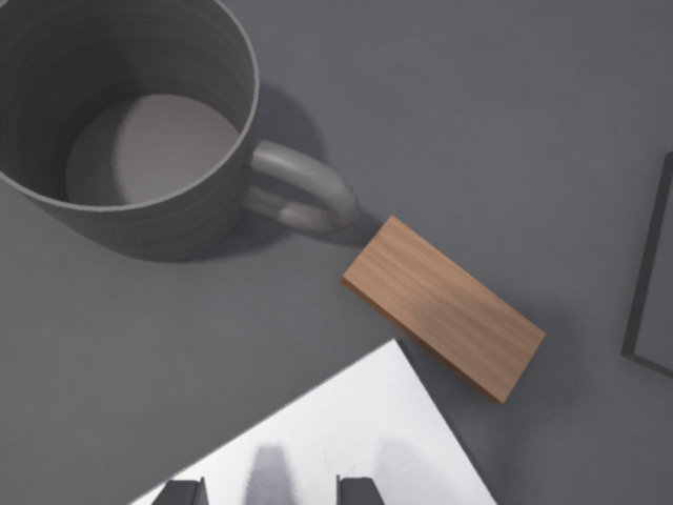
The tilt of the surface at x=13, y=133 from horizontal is 87°.
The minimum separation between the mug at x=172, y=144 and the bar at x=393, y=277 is 1.7 centimetres.
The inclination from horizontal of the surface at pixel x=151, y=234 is 87°.
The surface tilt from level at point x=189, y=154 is 0°.
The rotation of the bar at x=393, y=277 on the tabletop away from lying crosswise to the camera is 38°.
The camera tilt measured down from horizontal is 72°.
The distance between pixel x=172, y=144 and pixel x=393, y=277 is 10.1 centimetres.
